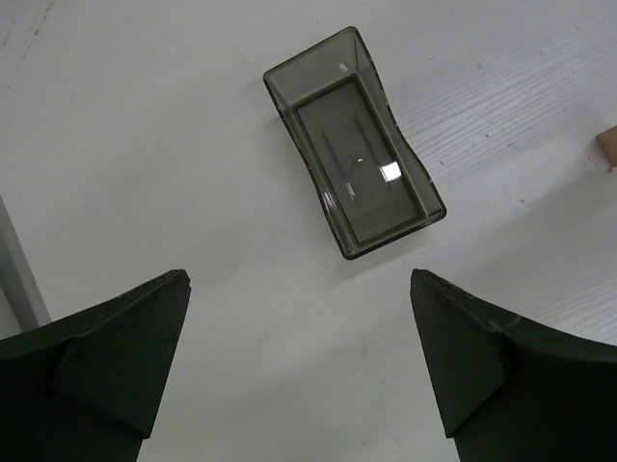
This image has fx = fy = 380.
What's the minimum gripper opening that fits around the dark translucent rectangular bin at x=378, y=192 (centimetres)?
8.7 cm.
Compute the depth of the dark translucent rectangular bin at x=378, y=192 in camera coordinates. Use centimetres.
33.4 cm.
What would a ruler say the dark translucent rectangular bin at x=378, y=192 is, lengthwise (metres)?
0.169 m.
